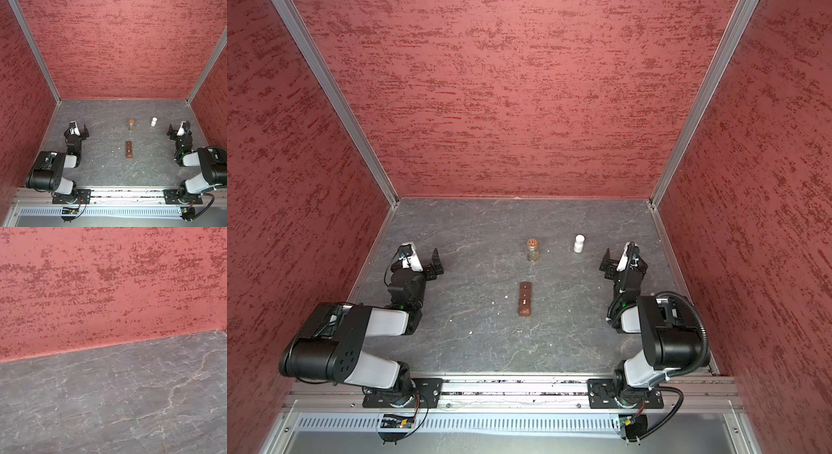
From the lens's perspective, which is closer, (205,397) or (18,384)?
(205,397)

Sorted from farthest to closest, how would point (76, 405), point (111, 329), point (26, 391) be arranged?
point (111, 329) > point (26, 391) > point (76, 405)

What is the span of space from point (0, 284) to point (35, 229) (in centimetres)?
9.7

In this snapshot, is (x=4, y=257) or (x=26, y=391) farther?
(x=4, y=257)

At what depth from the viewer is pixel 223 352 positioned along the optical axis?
40.3 cm

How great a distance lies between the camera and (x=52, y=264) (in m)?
0.432

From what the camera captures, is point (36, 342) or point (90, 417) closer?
point (90, 417)

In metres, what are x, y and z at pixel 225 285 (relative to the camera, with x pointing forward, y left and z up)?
(0.470, -0.211, 0.095)

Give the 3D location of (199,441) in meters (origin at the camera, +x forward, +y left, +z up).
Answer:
(0.259, -0.094, -0.103)

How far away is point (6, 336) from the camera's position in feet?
1.566

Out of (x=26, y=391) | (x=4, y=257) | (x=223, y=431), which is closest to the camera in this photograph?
(x=223, y=431)

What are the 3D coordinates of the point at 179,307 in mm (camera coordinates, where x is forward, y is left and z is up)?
(480, -126, 57)

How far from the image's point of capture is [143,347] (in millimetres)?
449

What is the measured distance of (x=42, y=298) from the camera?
17.86 inches

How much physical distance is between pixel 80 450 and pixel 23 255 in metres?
0.291

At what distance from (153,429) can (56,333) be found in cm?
26.9

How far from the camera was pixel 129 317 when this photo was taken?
481mm

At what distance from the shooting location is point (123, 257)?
0.435 m

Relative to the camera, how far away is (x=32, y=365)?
444mm

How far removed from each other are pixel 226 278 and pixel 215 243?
66 mm

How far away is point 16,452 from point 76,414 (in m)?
0.077

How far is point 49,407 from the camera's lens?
1.135ft

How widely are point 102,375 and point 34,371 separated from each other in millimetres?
115
